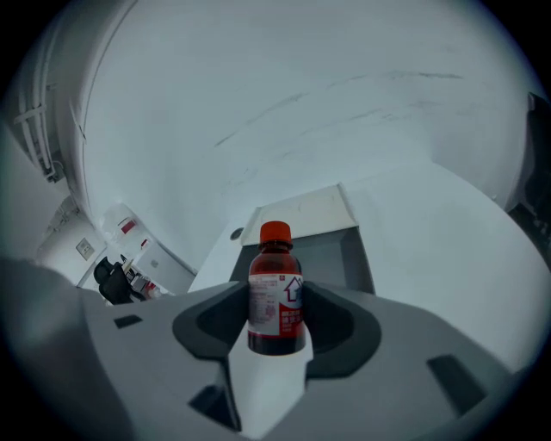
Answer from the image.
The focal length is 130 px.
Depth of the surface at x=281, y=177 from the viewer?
41.2 cm
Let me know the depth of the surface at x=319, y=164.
36.4 cm
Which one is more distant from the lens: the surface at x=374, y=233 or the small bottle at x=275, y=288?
the surface at x=374, y=233
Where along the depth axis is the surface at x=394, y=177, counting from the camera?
29.7 cm
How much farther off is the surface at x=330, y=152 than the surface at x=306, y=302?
24.9 cm
